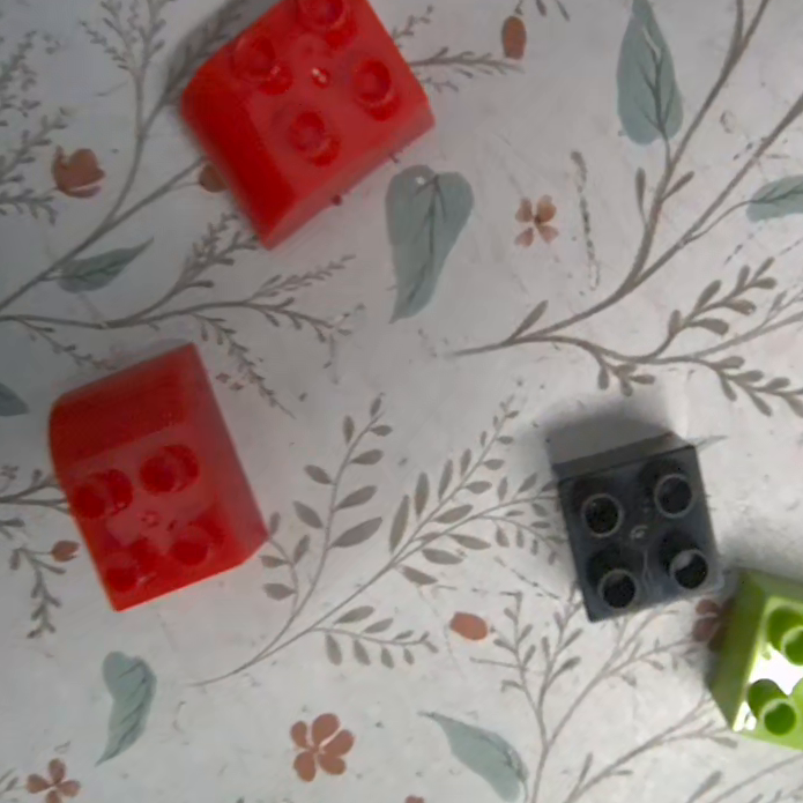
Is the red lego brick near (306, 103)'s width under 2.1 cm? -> No
